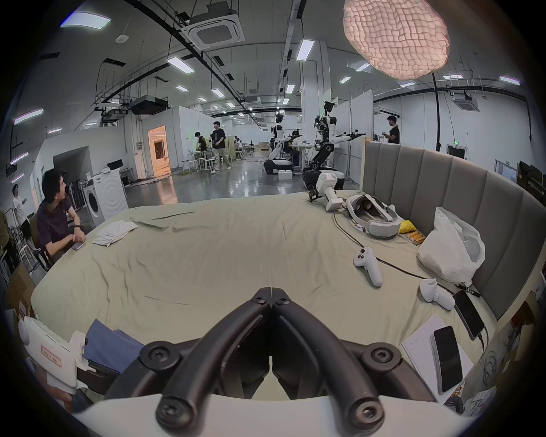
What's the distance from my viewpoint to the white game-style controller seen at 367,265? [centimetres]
38.1 centimetres

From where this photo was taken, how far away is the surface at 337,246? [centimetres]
50.9 centimetres

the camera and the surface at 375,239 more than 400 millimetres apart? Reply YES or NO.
YES

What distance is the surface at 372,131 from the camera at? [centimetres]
197.9 centimetres

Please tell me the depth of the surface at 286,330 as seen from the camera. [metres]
0.069 metres

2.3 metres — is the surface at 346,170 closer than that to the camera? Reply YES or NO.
NO

